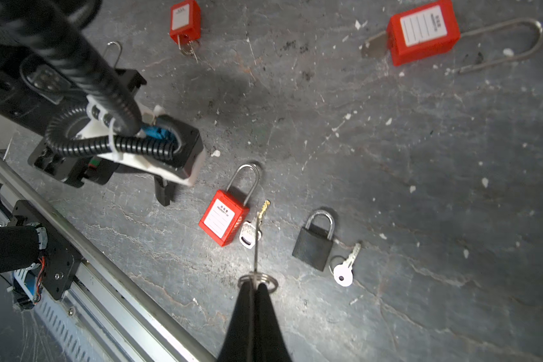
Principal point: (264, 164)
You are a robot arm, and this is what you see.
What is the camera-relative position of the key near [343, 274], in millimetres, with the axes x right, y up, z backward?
(83, -92, -203)
